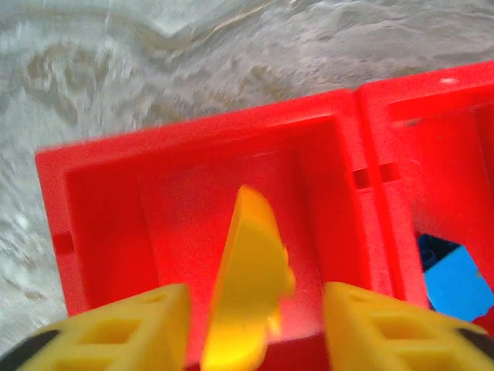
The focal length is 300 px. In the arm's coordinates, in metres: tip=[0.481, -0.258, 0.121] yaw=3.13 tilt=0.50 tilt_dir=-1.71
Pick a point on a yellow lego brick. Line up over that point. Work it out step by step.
Yellow lego brick: pixel (248, 270)
Where the gripper would land: (254, 298)
Gap right in the picture ≈ -0.002 m
Gap up in the picture ≈ 0.009 m
Picture right, in the arm's axes = (cos(yaw), sin(yaw)) = (cos(3.13), sin(3.13)) = (-1.000, 0.012)
Picture up, in the arm's axes = (-sin(yaw), cos(yaw)) = (-0.012, -1.000)
Move = gap right × picture right + gap up × picture up = -0.002 × (-1.000, 0.012) + 0.009 × (-0.012, -1.000) = (0.002, -0.009) m
New position = tip + move = (0.481, -0.258) + (0.002, -0.009) = (0.483, -0.267) m
Distance to move = √(0.002² + (-0.009)²) = 0.009 m
Lined up to begin with (within 0.02 m)? 0.009 < 0.02, so yes
